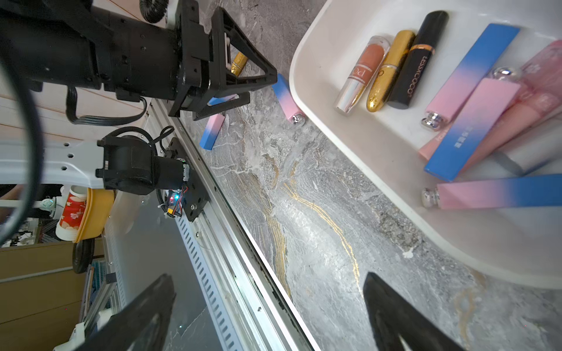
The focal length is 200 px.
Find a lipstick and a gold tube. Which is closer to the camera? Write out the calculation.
Lipstick: at (422, 50), depth ≈ 18.0 cm
Gold tube: at (238, 62), depth ≈ 34.5 cm
Depths: 18.0 < 34.5
Answer: lipstick
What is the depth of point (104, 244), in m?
0.73
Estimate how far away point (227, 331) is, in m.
0.31
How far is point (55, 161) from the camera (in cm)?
26.3
